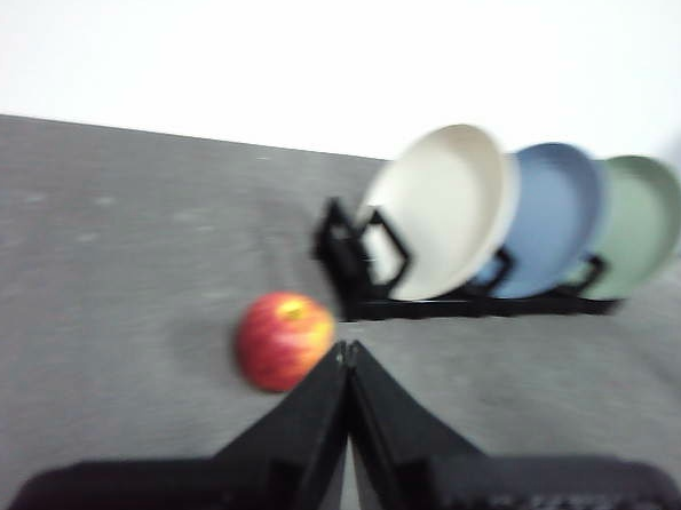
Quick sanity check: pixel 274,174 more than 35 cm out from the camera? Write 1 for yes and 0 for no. 1
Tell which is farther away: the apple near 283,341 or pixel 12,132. pixel 12,132
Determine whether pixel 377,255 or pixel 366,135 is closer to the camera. pixel 377,255
